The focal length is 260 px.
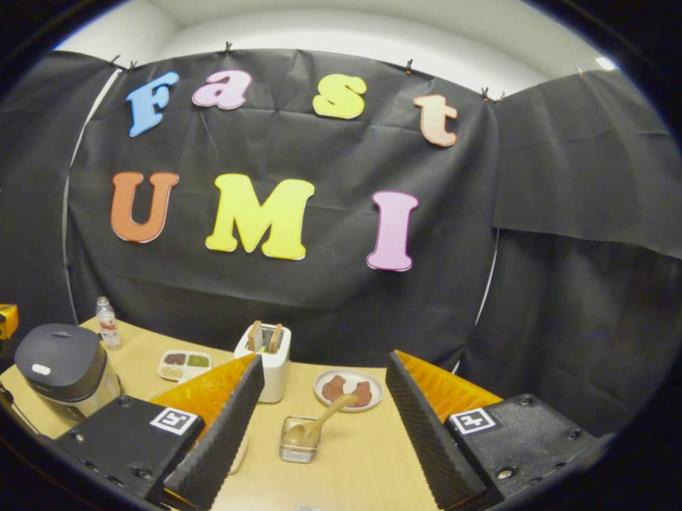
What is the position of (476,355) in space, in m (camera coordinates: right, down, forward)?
(0.568, 0.460, 0.859)

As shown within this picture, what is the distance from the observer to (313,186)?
2.794ft

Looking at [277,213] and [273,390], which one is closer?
[273,390]

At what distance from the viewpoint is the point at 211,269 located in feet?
2.657

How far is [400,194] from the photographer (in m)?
0.864

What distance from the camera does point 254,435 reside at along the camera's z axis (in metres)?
0.401

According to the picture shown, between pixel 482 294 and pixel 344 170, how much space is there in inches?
30.93

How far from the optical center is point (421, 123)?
2.809 feet

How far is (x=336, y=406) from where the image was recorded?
36.8 cm

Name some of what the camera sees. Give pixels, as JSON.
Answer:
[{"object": "wooden table", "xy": [357, 467]}]

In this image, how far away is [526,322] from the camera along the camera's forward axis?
674mm

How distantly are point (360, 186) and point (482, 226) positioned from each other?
0.525 metres

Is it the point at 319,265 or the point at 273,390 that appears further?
the point at 319,265

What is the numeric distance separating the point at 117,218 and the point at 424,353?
139.7cm

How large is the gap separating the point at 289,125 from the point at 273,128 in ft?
0.204

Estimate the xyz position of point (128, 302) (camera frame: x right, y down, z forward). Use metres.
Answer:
(-0.857, 0.216, 0.738)

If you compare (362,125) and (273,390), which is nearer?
(273,390)

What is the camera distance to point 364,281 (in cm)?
87.3
